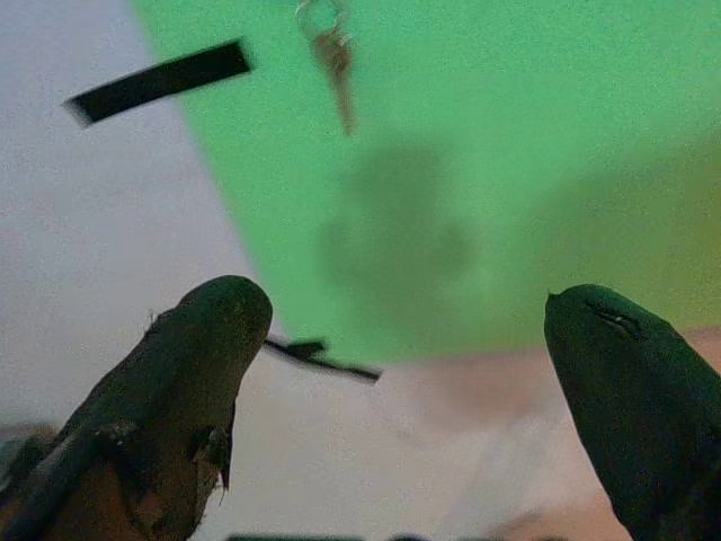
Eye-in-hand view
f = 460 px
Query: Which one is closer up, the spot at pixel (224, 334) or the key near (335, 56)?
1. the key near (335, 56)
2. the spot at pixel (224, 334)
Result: 2
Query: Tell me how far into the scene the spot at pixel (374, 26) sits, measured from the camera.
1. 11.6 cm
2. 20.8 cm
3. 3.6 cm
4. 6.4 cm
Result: 2
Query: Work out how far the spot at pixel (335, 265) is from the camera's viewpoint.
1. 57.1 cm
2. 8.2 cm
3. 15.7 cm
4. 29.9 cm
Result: 4
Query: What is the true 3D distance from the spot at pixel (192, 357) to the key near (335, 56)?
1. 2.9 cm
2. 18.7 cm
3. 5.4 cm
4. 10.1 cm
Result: 2
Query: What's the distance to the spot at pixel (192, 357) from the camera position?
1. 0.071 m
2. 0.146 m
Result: 1
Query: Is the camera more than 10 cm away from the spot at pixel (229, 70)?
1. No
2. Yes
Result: 2
